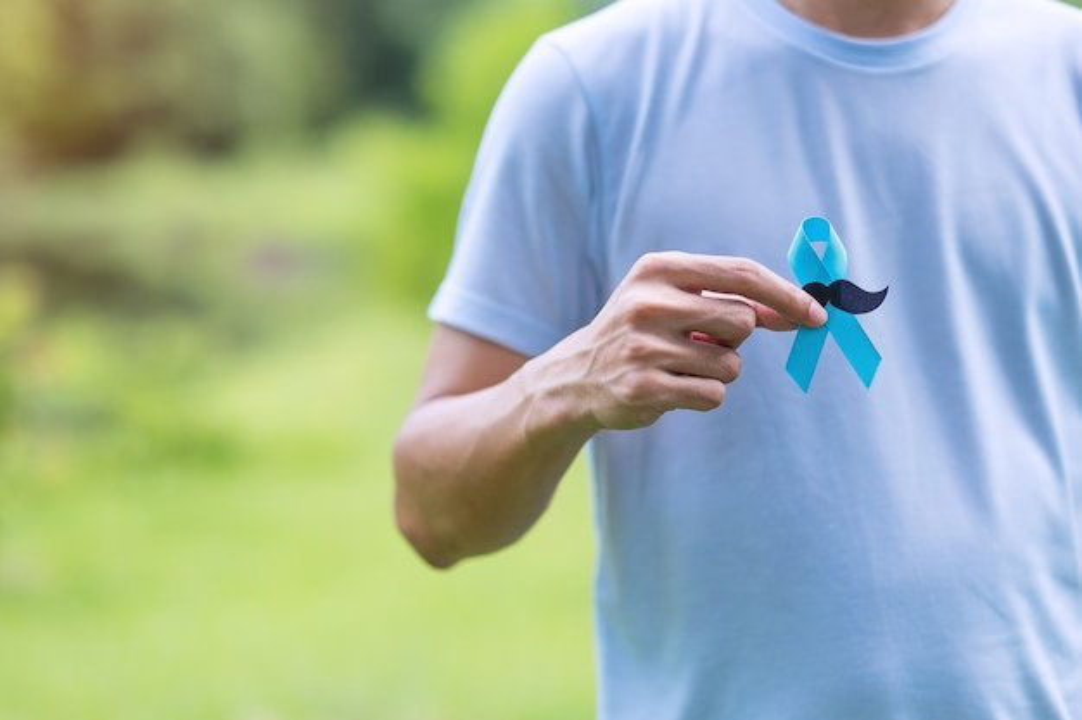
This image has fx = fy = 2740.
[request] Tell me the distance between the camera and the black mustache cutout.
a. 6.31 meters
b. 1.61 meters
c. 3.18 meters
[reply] b. 1.61 meters
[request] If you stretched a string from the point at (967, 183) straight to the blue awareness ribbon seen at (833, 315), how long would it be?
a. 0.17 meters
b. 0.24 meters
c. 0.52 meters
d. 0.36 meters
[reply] a. 0.17 meters
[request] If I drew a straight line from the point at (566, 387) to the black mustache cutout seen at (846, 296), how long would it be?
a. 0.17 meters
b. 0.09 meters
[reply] a. 0.17 meters
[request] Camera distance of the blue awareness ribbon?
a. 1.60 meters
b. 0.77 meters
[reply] a. 1.60 meters
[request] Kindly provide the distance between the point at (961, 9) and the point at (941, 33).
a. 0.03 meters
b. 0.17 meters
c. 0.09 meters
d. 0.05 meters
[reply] a. 0.03 meters
